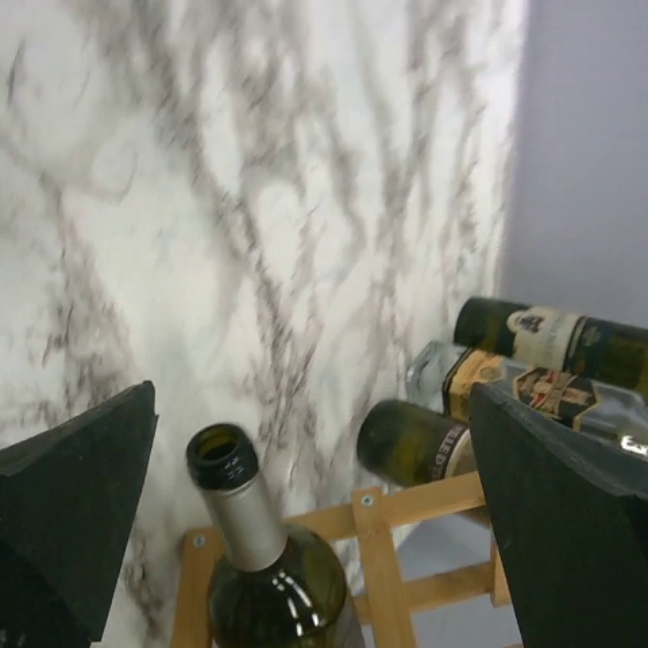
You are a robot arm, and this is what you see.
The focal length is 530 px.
(1) Would lining up on the pale wooden wine rack located at (416, 502) mean heading right? Answer in JSON.
Solution: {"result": true}
(2) Tell me how far the end effector's fingertips are from the wine bottle located at (273, 574). Report lengths in centimeters. Answer in JSON.
Solution: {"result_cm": 13.9}
(3) How far does the hand need to go straight ahead to be even with the pale wooden wine rack located at (416, 502) (centimeters)? Answer in JSON.
Solution: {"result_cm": 4.8}
